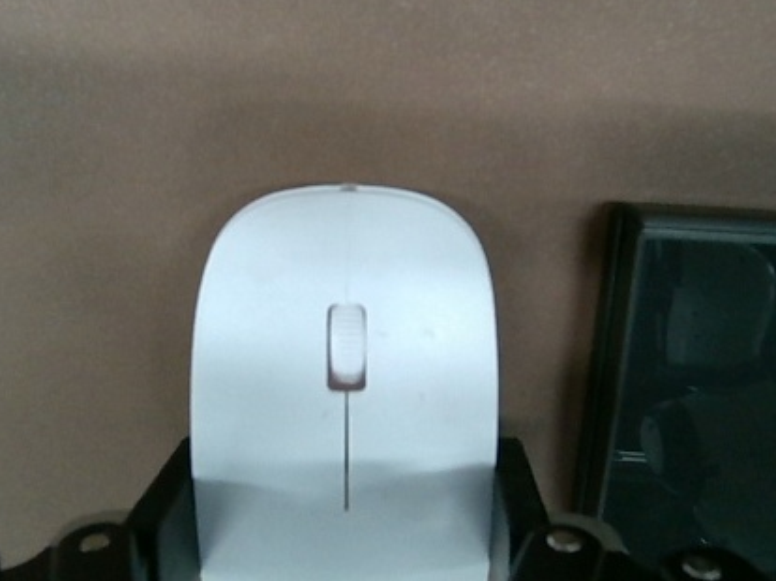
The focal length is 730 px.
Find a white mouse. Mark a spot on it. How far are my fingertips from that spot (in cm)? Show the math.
Where the fingertips would meet: pixel (350, 503), depth: about 16.4 cm
White mouse: pixel (345, 357), depth: about 13.4 cm
Ahead = object depth - fingertip depth = 13.4 - 16.4 = -3.0 cm
Right of the fingertips: about 0.1 cm
Down from the fingertips: about -3.9 cm
Total distance = sqrt(ahead^2 + right^2 + down^2) = sqrt((-3.0)^2 + 0.1^2 + (-3.9)^2) = 4.9 cm
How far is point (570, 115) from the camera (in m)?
0.141
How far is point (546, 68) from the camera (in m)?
0.139
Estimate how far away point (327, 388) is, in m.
0.135
